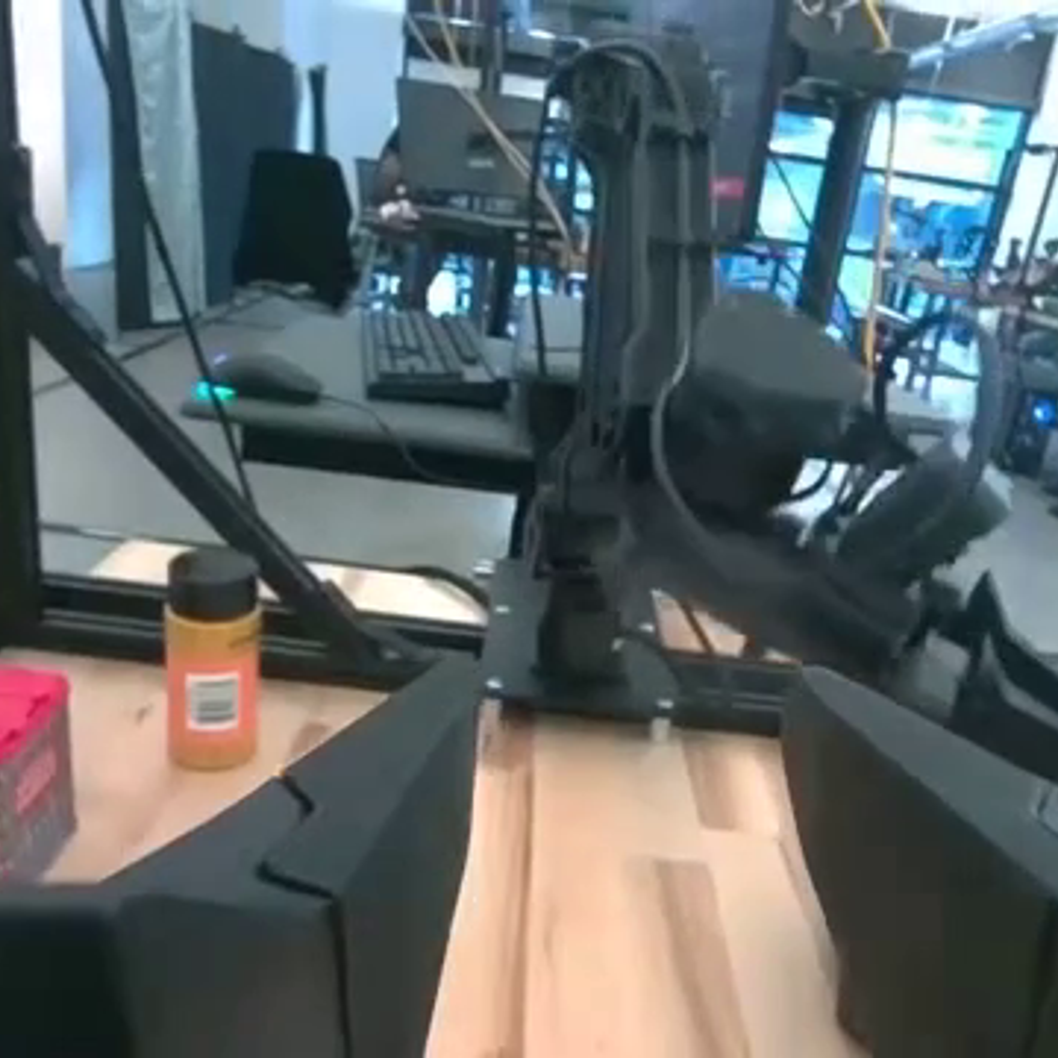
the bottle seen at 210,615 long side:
11.7 cm.
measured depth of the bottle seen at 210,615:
47.9 cm.
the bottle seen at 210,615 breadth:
4.5 cm.
